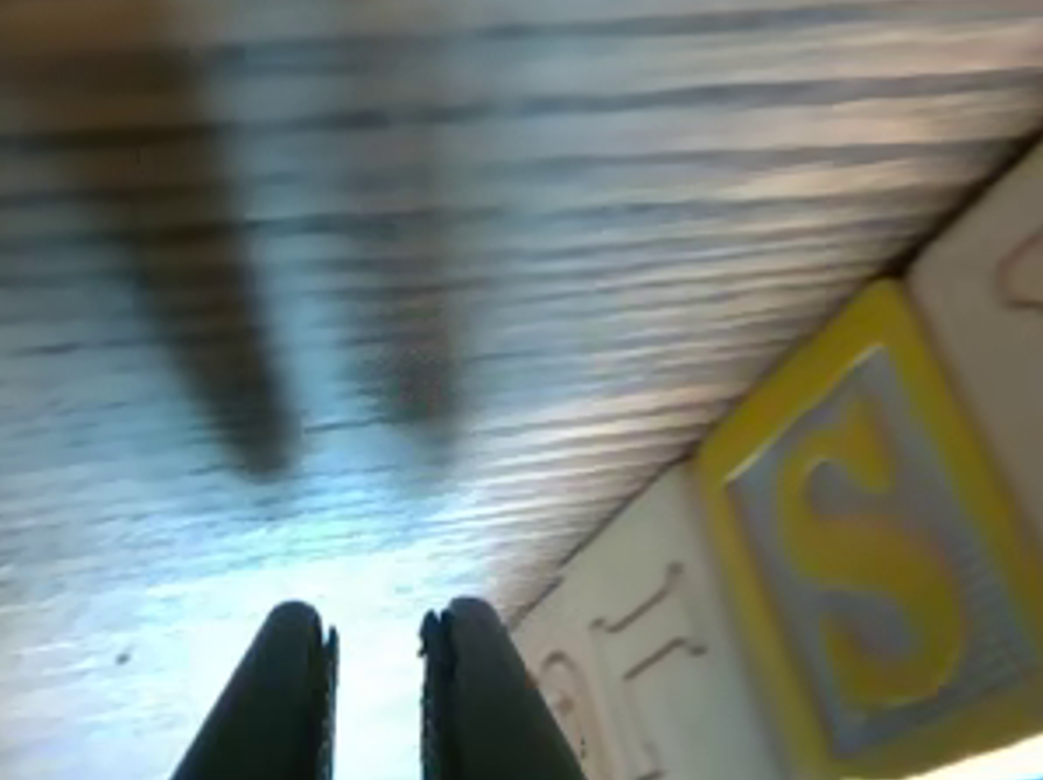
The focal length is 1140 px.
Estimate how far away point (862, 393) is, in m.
0.080
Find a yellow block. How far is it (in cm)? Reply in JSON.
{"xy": [904, 620], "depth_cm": 7.6}
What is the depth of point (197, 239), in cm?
6.1
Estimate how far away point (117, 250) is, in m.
0.061
